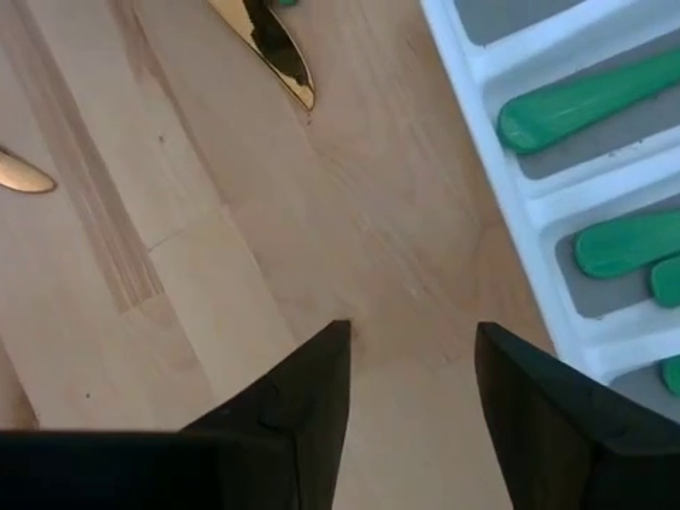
Query: Determine whether the surface at column 313, row 174 is positioned farther from the camera than the surface at column 489, row 48.
Result: Yes.
Query: what is distance of the surface at column 454, row 48 to the camera
I need it in inches.
Result: 5.7
Query: Tell me which of the surface at column 458, row 471 and the surface at column 451, row 70 is more distant from the lens.
Result: surface at column 458, row 471
Query: Compute the depth of the surface at column 135, row 225 in camera coordinates. I need it in inches.
Result: 8.8
